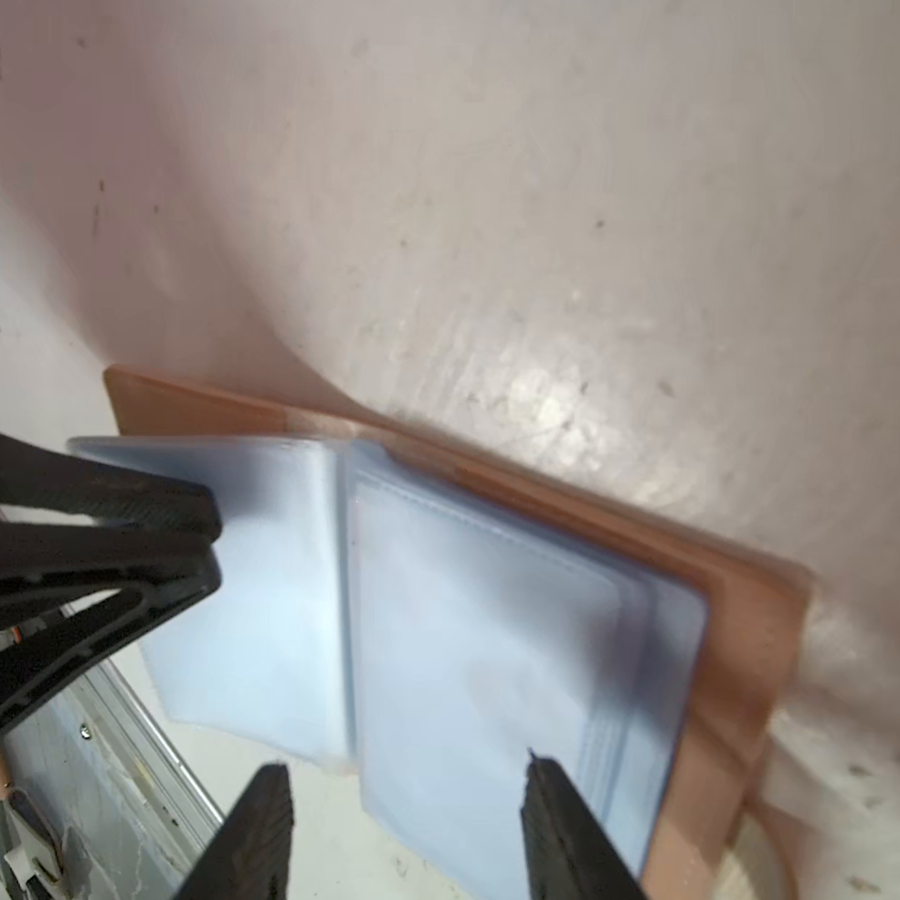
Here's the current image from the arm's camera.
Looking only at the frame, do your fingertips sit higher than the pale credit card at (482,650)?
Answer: no
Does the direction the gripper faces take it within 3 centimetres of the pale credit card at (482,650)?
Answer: yes
